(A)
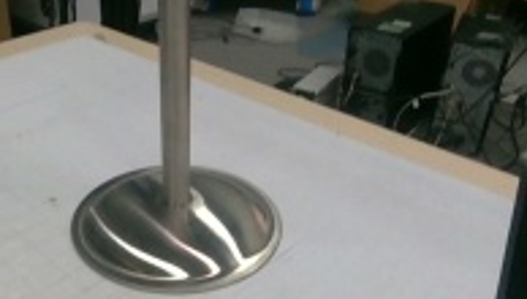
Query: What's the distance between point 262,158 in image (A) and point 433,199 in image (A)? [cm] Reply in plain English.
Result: Measured in 3D, the distance from point 262,158 in image (A) to point 433,199 in image (A) is 13.5 cm.
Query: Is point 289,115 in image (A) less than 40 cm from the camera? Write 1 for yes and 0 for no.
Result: 0
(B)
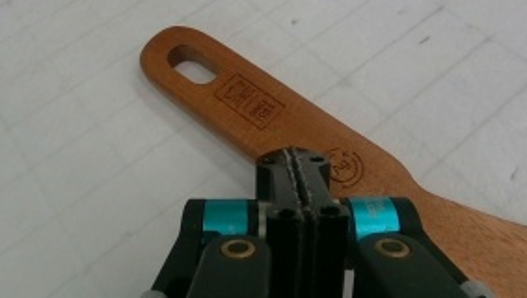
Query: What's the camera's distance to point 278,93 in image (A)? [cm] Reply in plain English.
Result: Point 278,93 in image (A) has a depth from the camera of 62.3 cm.
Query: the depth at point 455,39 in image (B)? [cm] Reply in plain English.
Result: Along the camera's viewing axis, point 455,39 in image (B) is 13.7 cm out.
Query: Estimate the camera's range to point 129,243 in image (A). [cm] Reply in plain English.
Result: Measured from the camera, point 129,243 in image (A) is 38.1 cm away.
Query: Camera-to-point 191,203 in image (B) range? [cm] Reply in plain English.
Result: From where the picture was taken, point 191,203 in image (B) is about 8.4 cm away.
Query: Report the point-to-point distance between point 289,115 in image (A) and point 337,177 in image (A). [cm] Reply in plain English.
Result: The straight-line distance between point 289,115 in image (A) and point 337,177 in image (A) is 11.5 cm.
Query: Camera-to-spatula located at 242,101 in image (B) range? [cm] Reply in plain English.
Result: The spatula located at 242,101 in image (B) appears at a camera distance of 12.5 cm.
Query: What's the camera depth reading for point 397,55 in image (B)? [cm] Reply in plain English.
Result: The depth of point 397,55 in image (B) is 13.5 cm.
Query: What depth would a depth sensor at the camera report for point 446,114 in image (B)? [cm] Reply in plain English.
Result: The z-distance from the camera to point 446,114 in image (B) is 12.3 cm.
